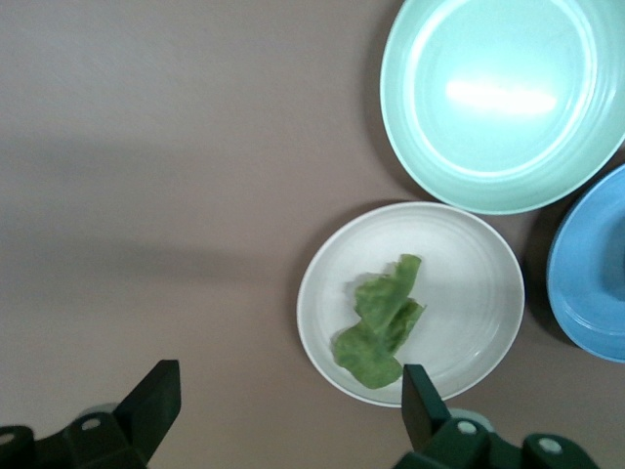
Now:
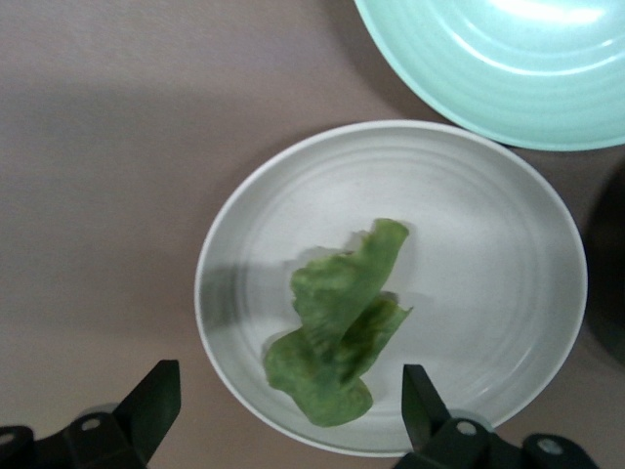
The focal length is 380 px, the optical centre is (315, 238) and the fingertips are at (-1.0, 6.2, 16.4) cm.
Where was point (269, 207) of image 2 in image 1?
[338, 250]
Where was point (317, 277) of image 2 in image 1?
[371, 290]
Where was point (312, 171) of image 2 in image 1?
[365, 228]
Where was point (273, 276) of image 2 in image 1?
[339, 291]
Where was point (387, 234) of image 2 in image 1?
[409, 262]
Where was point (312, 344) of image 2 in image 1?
[371, 328]
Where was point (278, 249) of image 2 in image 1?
[343, 275]
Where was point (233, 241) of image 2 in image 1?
[318, 273]
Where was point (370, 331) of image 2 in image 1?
[403, 320]
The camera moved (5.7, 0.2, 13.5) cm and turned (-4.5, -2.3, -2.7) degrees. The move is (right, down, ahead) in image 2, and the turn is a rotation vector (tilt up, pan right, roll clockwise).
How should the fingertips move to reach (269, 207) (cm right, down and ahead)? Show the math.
Same point in image 1: (338, 250)
Lens distortion: small
With the camera's turn undone = (338, 250) rotated by (4.5, 2.3, 2.7) degrees = (353, 222)
Shift in x = 353 − 269 = 84 px
Pixels from centre = 353 − 315 = 38 px
Depth = (focal length × move right − pixels from centre × move ahead) / shift = (380 × 5.7 − 38 × 13.5) / 84 = (2166 − 513) / 84 = 1653 / 84 = 19.7 cm
Right of the camera = (x − centre x) × depth / focal length = (269 − 315) × 19.7 / 380 = -2.4 cm
Down from the camera = (y − centre y) × depth / focal length = (207 − 238) × 19.7 / 380 = -1.6 cm
Offset = (right, down, depth) − fingertips = (-2.4, -1.6, 19.7) − (-1.0, 6.2, 16.4) = (-1.4, -7.8, 3.3) cm
Between the fingers? no
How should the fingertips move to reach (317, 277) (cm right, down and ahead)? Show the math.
Same point in image 1: (371, 290)
Lens distortion: small
With the camera's turn undone = (371, 290) rotated by (4.5, 2.3, 2.7) degrees = (384, 263)
Shift in x = 384 − 317 = 67 px
Pixels from centre = 384 − 315 = 69 px
Depth = (focal length × move right − pixels from centre × move ahead) / shift = (380 × 5.7 − 69 × 13.5) / 67 = (2166 − 931.5) / 67 = 1234.5 / 67 = 18.4 cm
Right of the camera = (x − centre x) × depth / focal length = (317 − 315) × 18.4 / 380 = 0.1 cm
Down from the camera = (y − centre y) × depth / focal length = (277 − 238) × 18.4 / 380 = 1.9 cm
Offset = (right, down, depth) − fingertips = (0.1, 1.9, 18.4) − (-1.0, 6.2, 16.4) = (1.1, -4.3, 2.0) cm
Between the fingers? no
